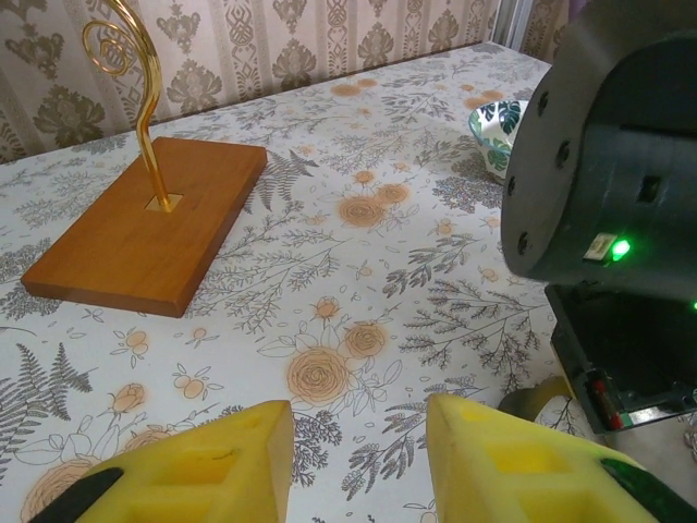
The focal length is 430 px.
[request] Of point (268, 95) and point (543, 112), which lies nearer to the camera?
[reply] Point (543, 112)
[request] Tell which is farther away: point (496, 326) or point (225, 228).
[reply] Point (225, 228)
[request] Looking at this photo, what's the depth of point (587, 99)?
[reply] 0.09 m
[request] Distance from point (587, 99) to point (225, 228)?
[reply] 0.32 m
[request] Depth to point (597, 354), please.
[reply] 0.18 m
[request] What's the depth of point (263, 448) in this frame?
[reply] 0.07 m
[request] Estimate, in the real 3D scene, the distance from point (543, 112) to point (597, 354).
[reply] 0.11 m
